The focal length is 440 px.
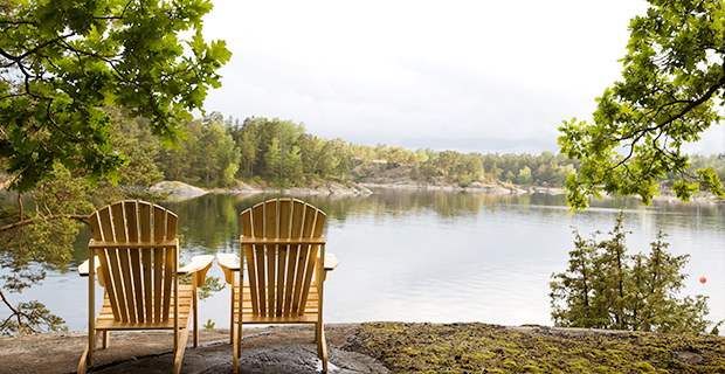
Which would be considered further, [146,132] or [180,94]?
[146,132]

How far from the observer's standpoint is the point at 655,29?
170 inches

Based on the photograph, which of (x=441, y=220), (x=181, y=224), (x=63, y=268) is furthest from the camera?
(x=441, y=220)

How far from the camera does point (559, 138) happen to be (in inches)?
184

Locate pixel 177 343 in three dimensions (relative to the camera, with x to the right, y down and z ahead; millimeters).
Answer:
(-1278, 1077, 3059)

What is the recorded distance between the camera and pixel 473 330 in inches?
169

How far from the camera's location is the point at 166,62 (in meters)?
2.62

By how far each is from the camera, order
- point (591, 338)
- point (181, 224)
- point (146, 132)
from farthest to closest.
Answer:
point (146, 132) > point (181, 224) > point (591, 338)

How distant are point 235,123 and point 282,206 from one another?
73889 mm

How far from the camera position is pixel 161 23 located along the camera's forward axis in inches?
98.7

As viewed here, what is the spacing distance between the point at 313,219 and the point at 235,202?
41915mm

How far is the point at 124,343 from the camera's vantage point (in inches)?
144

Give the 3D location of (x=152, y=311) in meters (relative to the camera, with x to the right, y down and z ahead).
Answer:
(-1.55, 0.92, 3.27)

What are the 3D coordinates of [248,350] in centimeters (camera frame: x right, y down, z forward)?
(-87, 124, 338)

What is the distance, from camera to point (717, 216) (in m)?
44.7

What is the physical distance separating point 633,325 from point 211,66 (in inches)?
283

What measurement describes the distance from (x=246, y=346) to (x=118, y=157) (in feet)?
5.64

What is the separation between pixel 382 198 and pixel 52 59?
61.1 metres

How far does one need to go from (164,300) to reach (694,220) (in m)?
48.3

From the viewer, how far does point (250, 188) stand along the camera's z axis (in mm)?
64125

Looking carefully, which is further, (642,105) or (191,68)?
(642,105)

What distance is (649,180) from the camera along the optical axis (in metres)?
4.67
